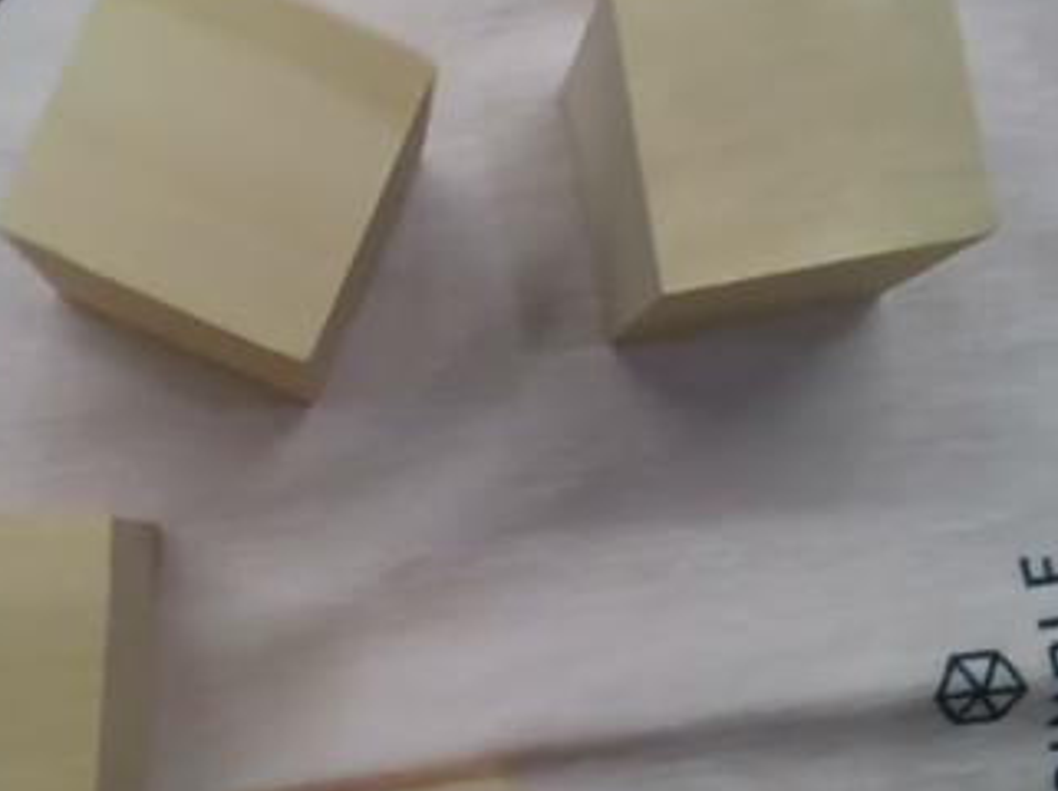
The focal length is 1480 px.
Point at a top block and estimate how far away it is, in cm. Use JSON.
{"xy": [779, 153], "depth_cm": 26.4}
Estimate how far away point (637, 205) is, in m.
0.27
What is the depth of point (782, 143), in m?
0.26
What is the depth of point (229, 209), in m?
0.26
